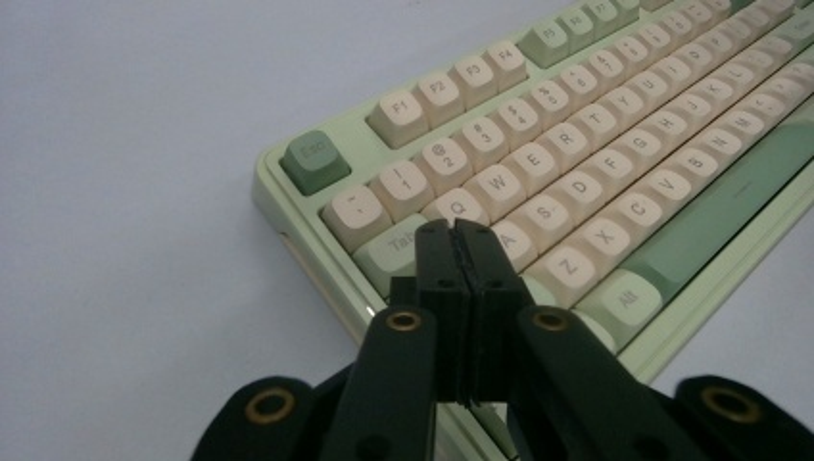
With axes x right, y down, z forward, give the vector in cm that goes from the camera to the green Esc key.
(-3.1, -2.2, 14.2)
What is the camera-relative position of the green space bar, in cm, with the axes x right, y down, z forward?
(8.6, 1.0, 13.6)
